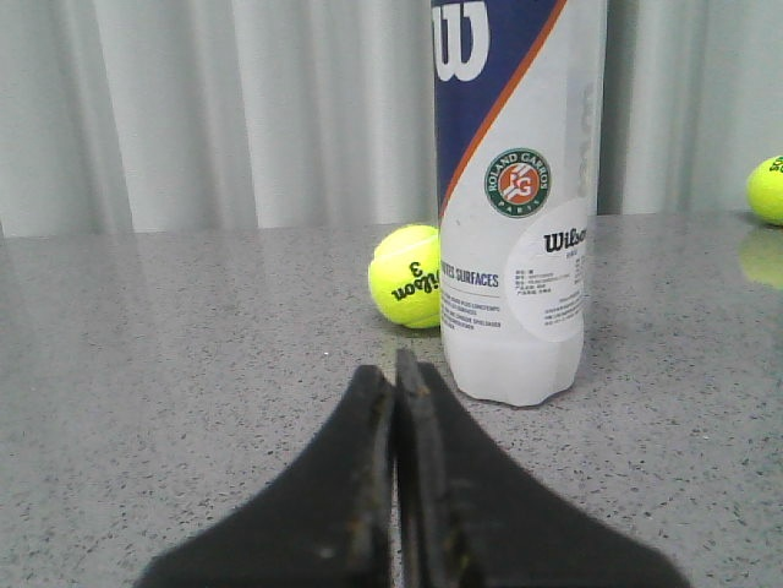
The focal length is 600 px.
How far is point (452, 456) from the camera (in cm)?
8.2
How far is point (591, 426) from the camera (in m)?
0.28
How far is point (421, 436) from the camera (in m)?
0.09
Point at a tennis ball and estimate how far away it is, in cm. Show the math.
Pixel: (404, 276)
Edge pixels: (404, 227), (404, 325)
Apparent size = 325 - 227 = 98 px
Physical size ≈ 6.4 cm
Distance = focal length * physical size / apparent size = 600 * 6.4 / 98 = 39.2 cm
